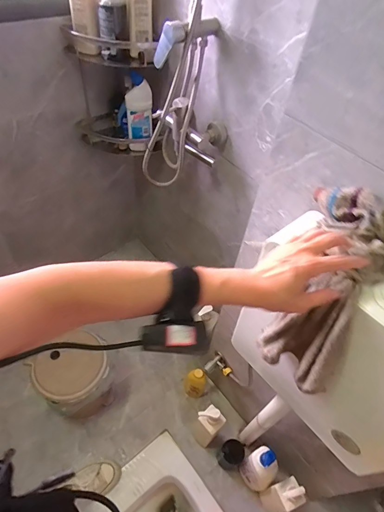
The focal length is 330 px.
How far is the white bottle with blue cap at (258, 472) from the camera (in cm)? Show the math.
Edges: (274, 453), (245, 483)
True span ≈ 13.3 cm
Span in the image = √((274 − 245)² + (483 − 453)²) = 42 px
Depth = focal length × true span ÷ span in the image = 330 × 13.3 ÷ 42 = 104.5 cm
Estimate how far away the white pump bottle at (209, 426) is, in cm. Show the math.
Edges: (218, 409), (195, 439)
True span ≈ 12.7 cm
Span in the image = √((218 − 195)² + (439 − 409)²) = 38 px
Depth = focal length × true span ÷ span in the image = 330 × 12.7 ÷ 38 = 110.3 cm
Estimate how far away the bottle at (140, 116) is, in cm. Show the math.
Edges: (138, 73), (138, 151)
True span ≈ 25.1 cm
Span in the image = 151 − 73 = 78 px
Depth = focal length × true span ÷ span in the image = 330 × 25.1 ÷ 78 = 106.2 cm
